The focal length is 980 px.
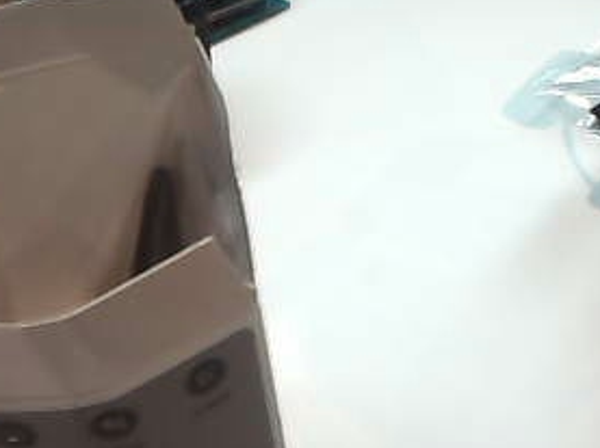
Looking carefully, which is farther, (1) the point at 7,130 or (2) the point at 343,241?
(2) the point at 343,241

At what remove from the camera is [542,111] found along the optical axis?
1.803 ft

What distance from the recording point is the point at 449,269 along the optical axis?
46.5 cm

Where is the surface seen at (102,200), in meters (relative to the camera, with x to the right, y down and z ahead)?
(-0.069, -0.008, 0.340)

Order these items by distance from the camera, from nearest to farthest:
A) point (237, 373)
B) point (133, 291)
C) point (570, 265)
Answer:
point (133, 291)
point (237, 373)
point (570, 265)

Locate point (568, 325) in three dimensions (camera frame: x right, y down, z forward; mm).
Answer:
(116, 44, 437)

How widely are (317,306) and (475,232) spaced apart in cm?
8.9

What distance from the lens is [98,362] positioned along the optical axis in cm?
20.7

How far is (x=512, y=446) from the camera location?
0.39 meters

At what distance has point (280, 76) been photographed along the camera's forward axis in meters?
0.59

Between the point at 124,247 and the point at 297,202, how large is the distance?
0.17 meters

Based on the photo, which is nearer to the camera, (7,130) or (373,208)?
(7,130)

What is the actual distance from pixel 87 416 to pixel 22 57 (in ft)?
0.43

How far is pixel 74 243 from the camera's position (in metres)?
0.35

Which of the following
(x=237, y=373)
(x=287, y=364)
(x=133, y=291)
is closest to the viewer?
(x=133, y=291)

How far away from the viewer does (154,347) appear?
0.21m

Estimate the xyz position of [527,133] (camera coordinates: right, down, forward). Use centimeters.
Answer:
(12.2, -4.9, 53.7)

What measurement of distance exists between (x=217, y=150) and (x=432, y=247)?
212mm

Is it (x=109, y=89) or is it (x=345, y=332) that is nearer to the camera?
(x=109, y=89)

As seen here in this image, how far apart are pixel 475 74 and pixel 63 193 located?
0.32 meters

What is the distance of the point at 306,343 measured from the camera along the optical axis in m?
0.44

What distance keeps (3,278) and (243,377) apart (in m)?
0.14

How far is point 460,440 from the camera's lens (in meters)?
0.40
